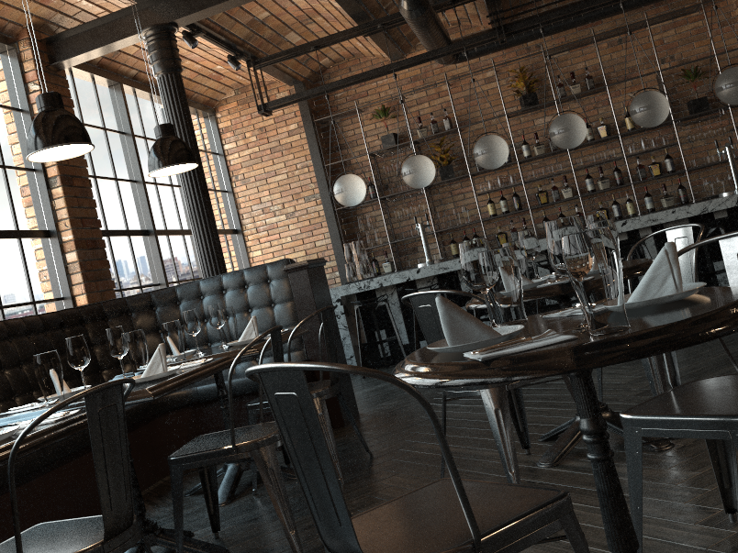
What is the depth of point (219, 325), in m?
4.561
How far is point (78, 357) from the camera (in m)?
3.268
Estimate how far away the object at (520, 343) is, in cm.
171.8
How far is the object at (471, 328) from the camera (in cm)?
193.3
